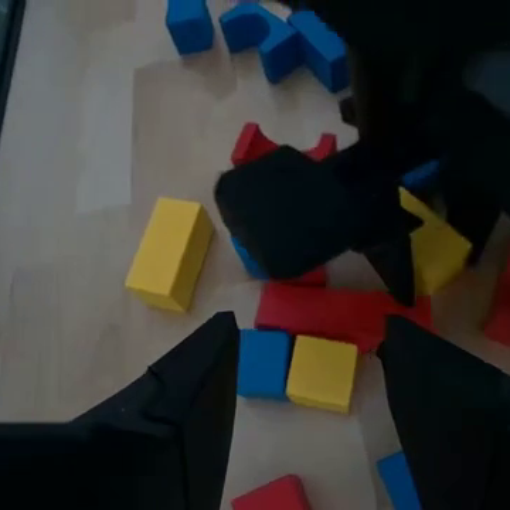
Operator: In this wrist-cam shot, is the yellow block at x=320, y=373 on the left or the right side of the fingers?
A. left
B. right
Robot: B.
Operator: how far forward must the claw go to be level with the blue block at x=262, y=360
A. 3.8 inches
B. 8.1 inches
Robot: A.
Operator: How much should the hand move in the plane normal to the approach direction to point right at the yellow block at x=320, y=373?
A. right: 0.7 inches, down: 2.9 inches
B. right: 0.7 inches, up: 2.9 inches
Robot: A.
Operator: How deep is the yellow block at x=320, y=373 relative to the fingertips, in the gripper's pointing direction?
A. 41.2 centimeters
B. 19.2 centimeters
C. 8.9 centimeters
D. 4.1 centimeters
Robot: C.
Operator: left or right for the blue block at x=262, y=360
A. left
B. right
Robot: A.
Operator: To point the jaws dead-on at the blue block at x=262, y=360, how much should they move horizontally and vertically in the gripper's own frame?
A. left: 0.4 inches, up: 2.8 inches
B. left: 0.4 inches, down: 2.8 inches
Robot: B.
